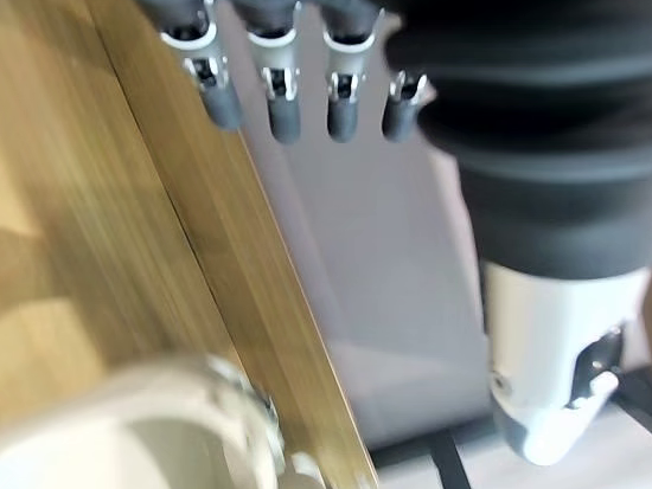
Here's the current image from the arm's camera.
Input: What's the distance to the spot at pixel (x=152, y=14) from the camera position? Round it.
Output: 0.09 metres.
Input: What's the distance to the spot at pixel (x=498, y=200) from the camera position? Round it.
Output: 0.08 metres.
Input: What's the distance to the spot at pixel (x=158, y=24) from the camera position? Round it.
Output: 0.10 metres.
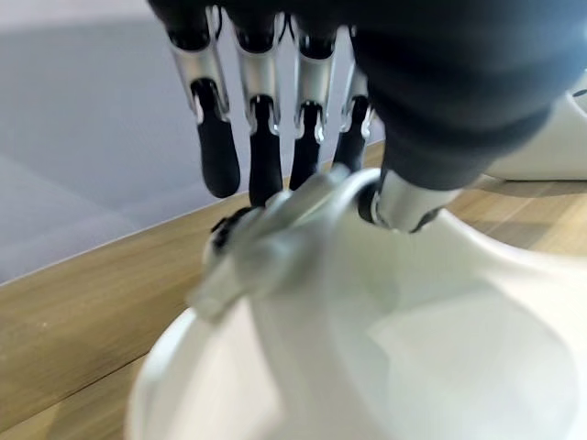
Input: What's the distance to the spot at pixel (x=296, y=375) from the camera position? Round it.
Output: 0.11 metres.
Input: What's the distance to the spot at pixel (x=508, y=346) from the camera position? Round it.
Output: 0.12 metres.
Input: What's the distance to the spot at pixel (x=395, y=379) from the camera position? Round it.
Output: 0.11 metres.
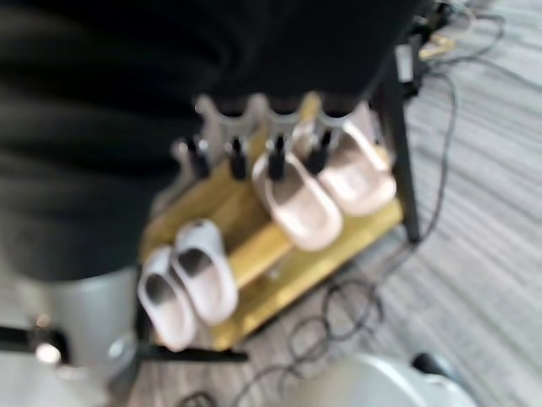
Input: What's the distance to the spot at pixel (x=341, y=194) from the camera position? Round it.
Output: 0.44 metres.
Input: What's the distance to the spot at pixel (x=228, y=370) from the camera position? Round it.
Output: 0.75 metres.
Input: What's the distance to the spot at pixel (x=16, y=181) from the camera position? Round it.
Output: 0.07 metres.
